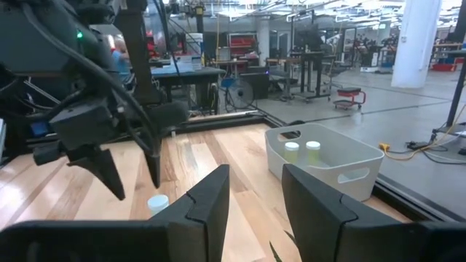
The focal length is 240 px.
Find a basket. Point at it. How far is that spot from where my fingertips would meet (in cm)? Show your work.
Where the fingertips would meet: pixel (256, 172), depth ≈ 10.9 cm
Basket: pixel (346, 170), depth ≈ 35.1 cm
Forward = object depth − fingertip depth = 35.1 − 10.9 = 24.2 cm
Right of the fingertips ≈ 15.8 cm
Down from the fingertips ≈ 3.8 cm
Distance = √(forward² + right² + down²) = √(24.2² + 15.8² + 3.8²) = 29.1 cm
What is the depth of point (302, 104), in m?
4.094
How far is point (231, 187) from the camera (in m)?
0.452
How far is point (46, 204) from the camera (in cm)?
41.7
